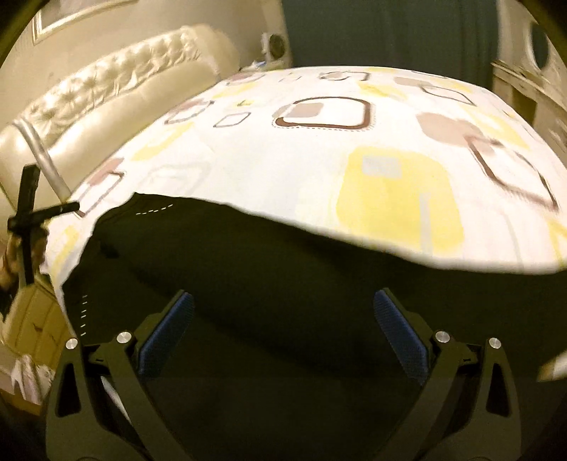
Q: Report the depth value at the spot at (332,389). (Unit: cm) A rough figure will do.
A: The estimated depth of the spot at (332,389) from the camera is 14 cm.
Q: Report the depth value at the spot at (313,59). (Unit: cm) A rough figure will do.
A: The estimated depth of the spot at (313,59) from the camera is 219 cm.
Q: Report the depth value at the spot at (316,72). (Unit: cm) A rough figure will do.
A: The estimated depth of the spot at (316,72) from the camera is 99 cm.
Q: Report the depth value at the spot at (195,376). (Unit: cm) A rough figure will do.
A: The estimated depth of the spot at (195,376) from the camera is 16 cm.
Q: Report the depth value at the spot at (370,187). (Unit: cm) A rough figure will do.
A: The estimated depth of the spot at (370,187) from the camera is 29 cm.
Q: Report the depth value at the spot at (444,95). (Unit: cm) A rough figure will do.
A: The estimated depth of the spot at (444,95) from the camera is 55 cm.
